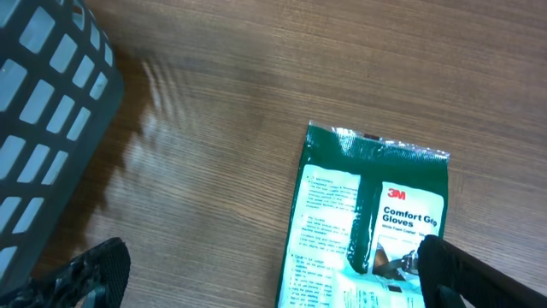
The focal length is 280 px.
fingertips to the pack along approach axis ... 11.3 cm
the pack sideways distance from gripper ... right by 8.0 cm
